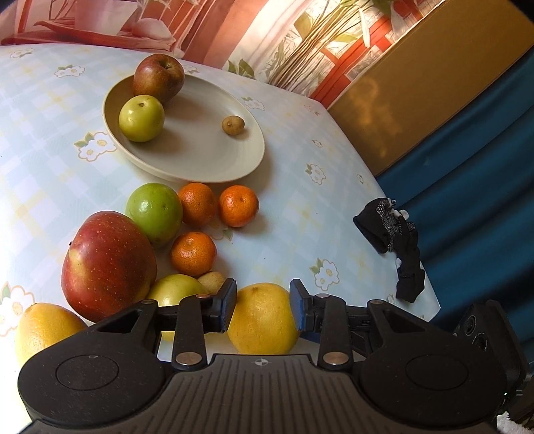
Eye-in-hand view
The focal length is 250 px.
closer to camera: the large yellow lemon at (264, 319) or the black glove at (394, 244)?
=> the large yellow lemon
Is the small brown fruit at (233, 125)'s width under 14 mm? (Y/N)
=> N
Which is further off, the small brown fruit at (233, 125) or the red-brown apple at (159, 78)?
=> the small brown fruit
